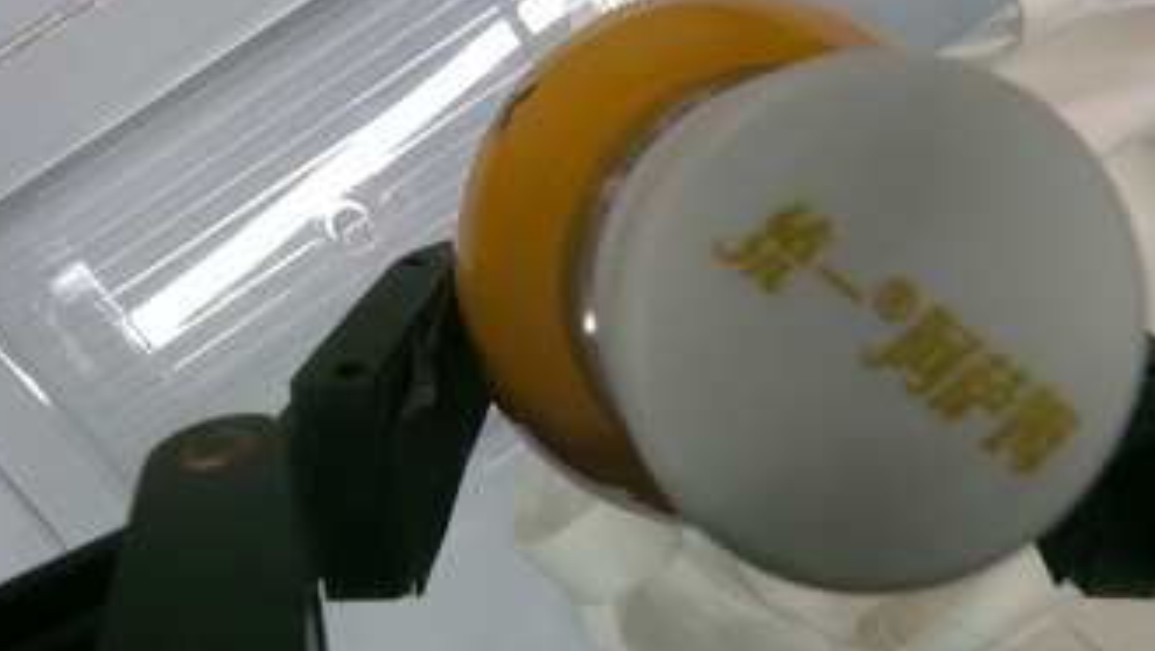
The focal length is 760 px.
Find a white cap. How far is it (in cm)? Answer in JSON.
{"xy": [869, 299], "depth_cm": 4.9}
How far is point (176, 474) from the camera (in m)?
0.063
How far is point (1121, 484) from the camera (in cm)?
7.5
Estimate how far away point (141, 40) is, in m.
0.255
